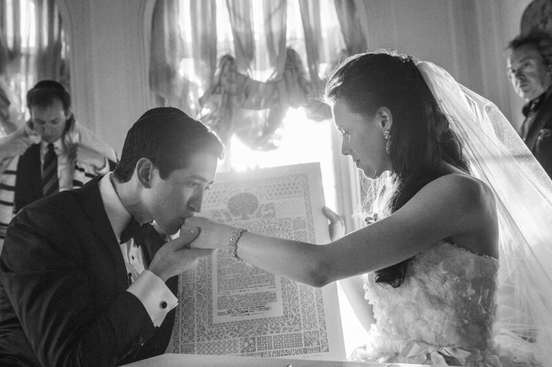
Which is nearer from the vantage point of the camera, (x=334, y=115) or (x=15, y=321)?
(x=15, y=321)

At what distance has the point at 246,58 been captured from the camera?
500 cm

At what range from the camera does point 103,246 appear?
1552 mm

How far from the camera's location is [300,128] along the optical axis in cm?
521

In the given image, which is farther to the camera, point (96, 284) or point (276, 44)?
point (276, 44)

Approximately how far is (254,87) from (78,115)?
5.07 ft

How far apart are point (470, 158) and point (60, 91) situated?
2.90m

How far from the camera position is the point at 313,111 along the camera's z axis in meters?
5.03

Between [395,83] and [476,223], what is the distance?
48cm

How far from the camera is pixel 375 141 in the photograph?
5.78 ft

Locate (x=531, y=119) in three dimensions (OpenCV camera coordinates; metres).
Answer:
(1.62, -0.40, 3.66)

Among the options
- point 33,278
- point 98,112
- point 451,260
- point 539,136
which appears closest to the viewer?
point 33,278

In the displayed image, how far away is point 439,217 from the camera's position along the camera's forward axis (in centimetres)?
158

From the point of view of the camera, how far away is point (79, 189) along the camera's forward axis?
1.69m

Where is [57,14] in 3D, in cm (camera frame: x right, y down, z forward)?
(-195, -150, 503)

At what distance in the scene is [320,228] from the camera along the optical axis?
182 centimetres

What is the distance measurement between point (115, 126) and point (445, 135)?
143 inches

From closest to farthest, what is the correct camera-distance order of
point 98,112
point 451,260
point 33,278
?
1. point 33,278
2. point 451,260
3. point 98,112

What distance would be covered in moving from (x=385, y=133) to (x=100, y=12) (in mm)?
3999

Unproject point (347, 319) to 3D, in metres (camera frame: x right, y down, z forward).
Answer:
(0.49, 0.92, 3.84)

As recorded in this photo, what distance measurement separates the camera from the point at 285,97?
196 inches

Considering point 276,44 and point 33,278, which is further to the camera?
point 276,44

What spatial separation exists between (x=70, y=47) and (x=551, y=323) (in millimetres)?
4455
